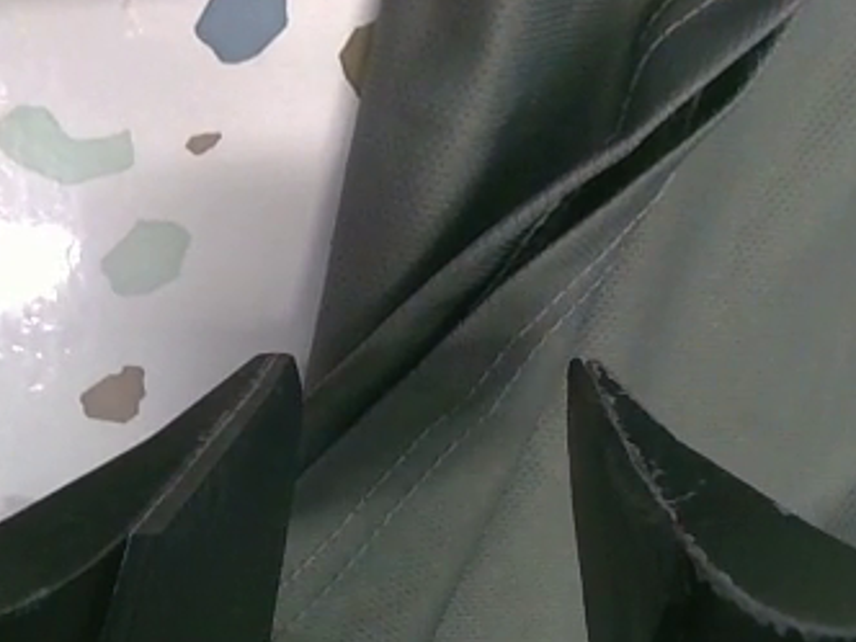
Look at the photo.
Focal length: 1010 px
Relative to the jaws, the side-to-side position of the grey cloth seen at (834, 81) is 6.9 centimeters to the right.
To be level with the grey cloth seen at (834, 81), the gripper must still advance 5.2 centimeters.
